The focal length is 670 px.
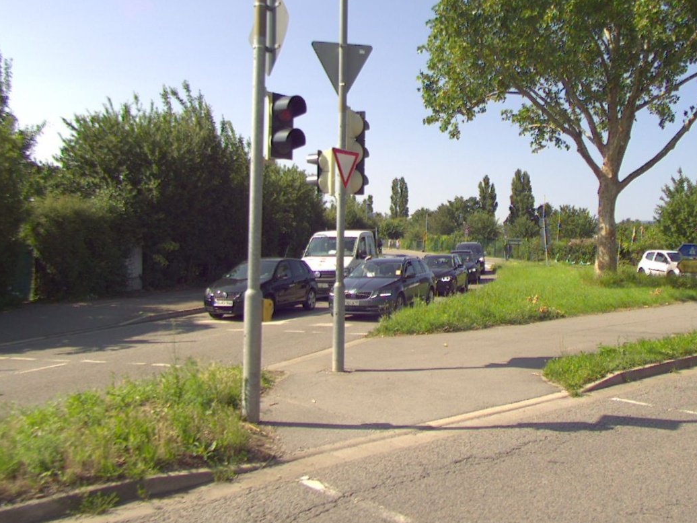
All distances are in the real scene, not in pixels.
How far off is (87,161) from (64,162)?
1.73 metres

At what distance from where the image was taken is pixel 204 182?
76.4ft

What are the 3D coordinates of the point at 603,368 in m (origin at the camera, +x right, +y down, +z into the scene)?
(3.18, 1.28, 8.15)

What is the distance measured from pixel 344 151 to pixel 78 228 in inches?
482

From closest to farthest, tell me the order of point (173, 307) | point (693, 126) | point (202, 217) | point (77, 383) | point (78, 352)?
point (77, 383)
point (78, 352)
point (173, 307)
point (693, 126)
point (202, 217)

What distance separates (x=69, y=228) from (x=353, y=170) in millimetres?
12006

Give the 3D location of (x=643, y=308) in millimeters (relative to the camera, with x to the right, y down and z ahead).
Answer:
(7597, 1172, 16757)

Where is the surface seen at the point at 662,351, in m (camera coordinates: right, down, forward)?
(4.41, 1.22, 9.14)

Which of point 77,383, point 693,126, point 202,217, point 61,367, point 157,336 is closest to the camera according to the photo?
point 77,383

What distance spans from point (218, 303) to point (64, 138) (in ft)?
32.2

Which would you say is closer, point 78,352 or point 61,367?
point 61,367

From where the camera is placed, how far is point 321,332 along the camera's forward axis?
44.1ft

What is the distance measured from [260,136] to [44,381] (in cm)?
502

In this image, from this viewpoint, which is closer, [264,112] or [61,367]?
[264,112]

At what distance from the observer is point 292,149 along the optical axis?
6.03 meters

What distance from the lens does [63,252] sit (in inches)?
729

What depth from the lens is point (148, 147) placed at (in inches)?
855

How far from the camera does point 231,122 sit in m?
29.5

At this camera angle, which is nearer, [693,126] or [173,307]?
[173,307]

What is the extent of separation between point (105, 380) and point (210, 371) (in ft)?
5.48

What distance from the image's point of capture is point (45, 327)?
48.7 feet

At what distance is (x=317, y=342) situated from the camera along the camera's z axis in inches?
470

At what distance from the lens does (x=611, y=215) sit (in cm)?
2190
